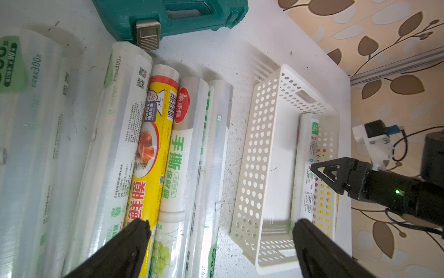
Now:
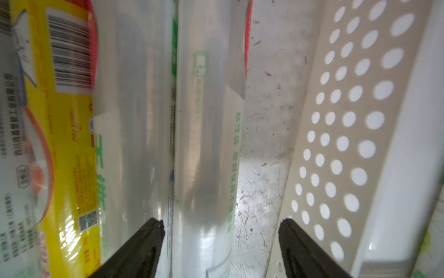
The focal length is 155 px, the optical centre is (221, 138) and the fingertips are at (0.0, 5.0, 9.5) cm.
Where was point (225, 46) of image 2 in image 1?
[226, 113]
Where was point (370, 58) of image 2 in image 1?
[266, 116]
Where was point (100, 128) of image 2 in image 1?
[184, 134]
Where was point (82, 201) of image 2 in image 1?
[163, 168]
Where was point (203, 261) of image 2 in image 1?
[213, 198]
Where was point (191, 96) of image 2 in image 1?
[214, 128]
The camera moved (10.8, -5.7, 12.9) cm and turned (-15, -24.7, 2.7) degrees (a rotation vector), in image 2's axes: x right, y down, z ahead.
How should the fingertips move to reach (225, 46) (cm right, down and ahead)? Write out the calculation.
Match in image 1: (226, 113)
Lens distortion: small
Without the rotation = (226, 113) rotated by (15, 24.7, -2.7) degrees = (300, 60)
Disparity in x = 300 − 225 = 75 px
Pixels from centre = 300 − 221 = 79 px
Depth = (focal length × move right − pixels from centre × move ahead) / disparity = (155 × 10.8 − 79 × 12.9) / 75 = (1674 − 1019.1) / 75 = 654.9 / 75 = 8.7 cm
Right of the camera ≈ 0.2 cm
Down from the camera ≈ -4.8 cm
From the fingertips = (right, down, depth) − fingertips = (0.2, -4.8, 8.7) − (0.0, 5.0, 9.5) = (0.2, -9.8, -0.8) cm
Between the fingers? no
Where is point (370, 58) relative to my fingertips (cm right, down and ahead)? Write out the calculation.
Match in image 1: (266, 116)
Lens distortion: small, but non-square pixels can throw off triangulation
Estimated depth ≈ 8.3 cm
Right of the camera ≈ 8.0 cm
Down from the camera ≈ -4.0 cm
From the fingertips = (right, down, depth) − fingertips = (8.0, -4.0, 8.3) − (0.0, 5.0, 9.5) = (8.0, -9.0, -1.2) cm
Between the fingers? no
